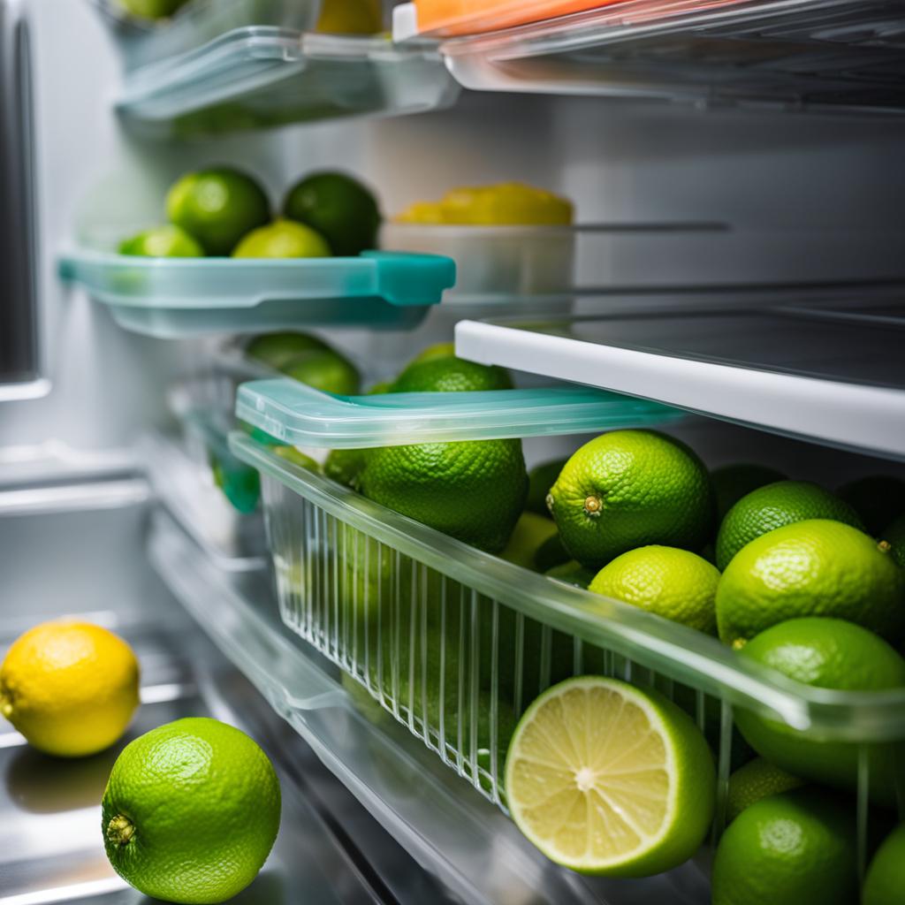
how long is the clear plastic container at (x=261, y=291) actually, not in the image 169 mm
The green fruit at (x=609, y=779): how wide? 58 mm
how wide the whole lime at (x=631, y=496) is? 55 mm
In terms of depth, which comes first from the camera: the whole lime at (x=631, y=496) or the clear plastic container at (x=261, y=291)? the whole lime
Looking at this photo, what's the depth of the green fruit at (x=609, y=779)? 534 mm
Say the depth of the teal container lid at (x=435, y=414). 627 mm
